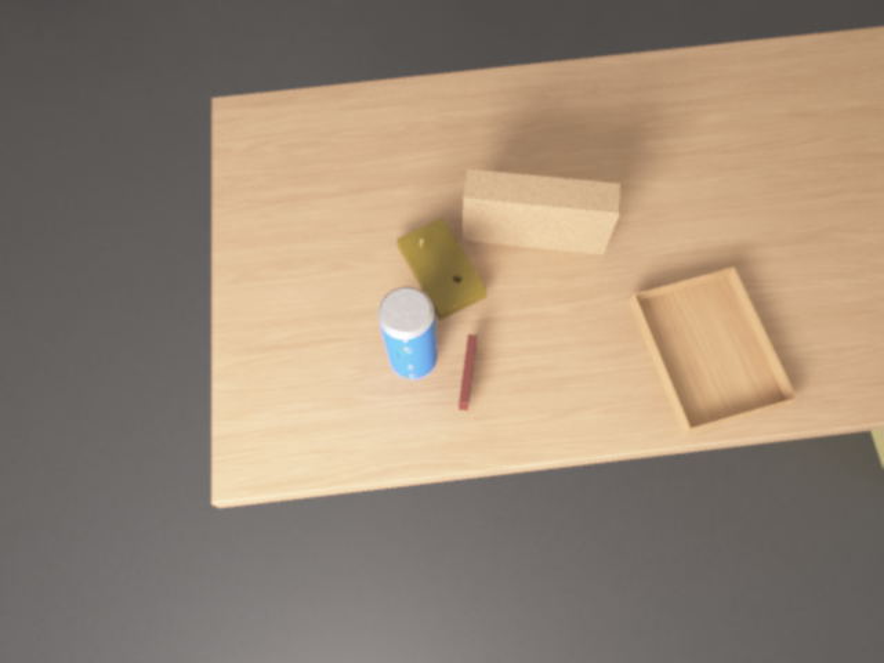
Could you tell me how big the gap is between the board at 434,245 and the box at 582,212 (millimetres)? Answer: approximately 11 mm
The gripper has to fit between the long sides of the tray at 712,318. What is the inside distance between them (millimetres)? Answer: approximately 117 mm
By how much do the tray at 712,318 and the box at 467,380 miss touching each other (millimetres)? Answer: approximately 180 mm
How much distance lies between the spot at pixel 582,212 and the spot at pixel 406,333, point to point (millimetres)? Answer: approximately 239 mm
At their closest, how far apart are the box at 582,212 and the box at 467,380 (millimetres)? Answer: approximately 128 mm
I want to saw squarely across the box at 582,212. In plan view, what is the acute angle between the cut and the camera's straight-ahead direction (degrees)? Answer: approximately 7°
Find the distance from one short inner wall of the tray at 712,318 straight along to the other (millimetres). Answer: approximately 156 mm
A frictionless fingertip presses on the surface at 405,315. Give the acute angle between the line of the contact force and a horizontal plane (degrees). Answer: approximately 90°
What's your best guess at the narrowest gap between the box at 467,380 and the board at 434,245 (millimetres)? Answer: approximately 39 mm
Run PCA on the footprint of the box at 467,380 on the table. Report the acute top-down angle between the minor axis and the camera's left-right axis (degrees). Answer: approximately 11°
